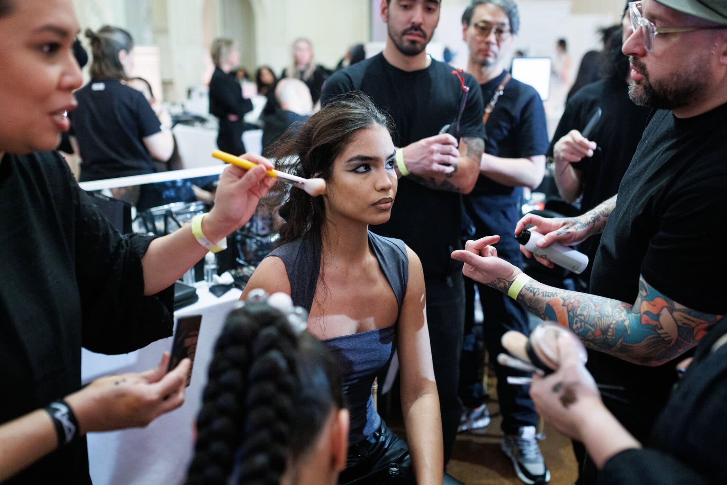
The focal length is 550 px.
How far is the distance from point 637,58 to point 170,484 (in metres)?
1.91

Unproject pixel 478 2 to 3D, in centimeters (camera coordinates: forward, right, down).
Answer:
(264, 56, -115)

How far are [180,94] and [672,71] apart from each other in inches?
504

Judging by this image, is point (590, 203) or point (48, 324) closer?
point (48, 324)

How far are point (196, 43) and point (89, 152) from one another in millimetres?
10112

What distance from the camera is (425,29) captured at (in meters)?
2.00

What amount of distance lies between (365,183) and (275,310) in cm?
78

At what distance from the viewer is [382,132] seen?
1.53m

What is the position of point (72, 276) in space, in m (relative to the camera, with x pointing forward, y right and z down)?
(1.00, -0.53, 0.06)

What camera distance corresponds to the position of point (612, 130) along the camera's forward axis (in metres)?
2.15

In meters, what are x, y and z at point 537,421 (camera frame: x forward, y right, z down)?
(2.53, 0.80, 0.82)

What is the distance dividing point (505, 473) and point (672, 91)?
183cm

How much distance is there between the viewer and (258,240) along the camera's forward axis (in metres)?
2.40

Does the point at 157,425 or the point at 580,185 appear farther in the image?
the point at 580,185

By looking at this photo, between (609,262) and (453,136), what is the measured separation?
850mm

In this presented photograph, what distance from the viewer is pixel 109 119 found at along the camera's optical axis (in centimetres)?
318

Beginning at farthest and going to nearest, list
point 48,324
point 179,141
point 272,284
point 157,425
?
point 179,141
point 157,425
point 272,284
point 48,324

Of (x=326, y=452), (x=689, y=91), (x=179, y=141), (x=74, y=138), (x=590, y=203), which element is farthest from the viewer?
(x=179, y=141)

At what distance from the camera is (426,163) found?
1.89 m

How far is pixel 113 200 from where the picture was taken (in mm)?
2043

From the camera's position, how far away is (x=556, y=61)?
9016 mm

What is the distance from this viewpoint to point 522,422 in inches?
95.7
